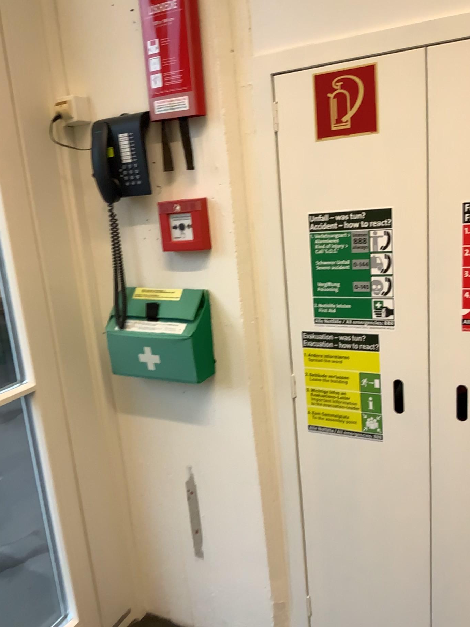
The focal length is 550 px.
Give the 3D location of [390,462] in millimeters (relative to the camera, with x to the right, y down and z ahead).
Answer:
(395, 377, 1390)

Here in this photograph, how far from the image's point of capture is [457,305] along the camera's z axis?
123 cm

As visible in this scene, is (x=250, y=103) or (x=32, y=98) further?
(x=32, y=98)

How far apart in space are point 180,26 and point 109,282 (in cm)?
72

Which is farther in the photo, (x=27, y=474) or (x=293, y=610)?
(x=27, y=474)

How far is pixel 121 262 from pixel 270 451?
0.69 meters

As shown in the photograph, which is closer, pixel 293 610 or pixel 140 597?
pixel 293 610

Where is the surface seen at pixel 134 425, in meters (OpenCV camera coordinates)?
(-0.31, 0.35, 1.71)

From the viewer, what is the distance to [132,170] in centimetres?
144

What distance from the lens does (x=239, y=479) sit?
1.59m

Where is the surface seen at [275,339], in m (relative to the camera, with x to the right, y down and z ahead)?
(0.11, 0.07, 1.47)

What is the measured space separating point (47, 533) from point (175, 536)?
0.40 meters

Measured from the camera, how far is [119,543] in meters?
1.84

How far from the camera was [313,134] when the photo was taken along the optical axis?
1280 mm

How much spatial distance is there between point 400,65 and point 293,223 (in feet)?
1.38

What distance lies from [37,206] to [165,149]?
389mm

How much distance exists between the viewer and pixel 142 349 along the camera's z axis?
1490 millimetres

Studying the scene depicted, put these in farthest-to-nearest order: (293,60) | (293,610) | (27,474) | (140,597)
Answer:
1. (27,474)
2. (140,597)
3. (293,610)
4. (293,60)

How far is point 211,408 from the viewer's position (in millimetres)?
1549

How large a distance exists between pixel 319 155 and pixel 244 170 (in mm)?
192

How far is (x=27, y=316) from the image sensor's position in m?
1.52

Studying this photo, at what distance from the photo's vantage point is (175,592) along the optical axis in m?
1.84

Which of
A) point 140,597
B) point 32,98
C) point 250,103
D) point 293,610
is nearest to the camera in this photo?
point 250,103
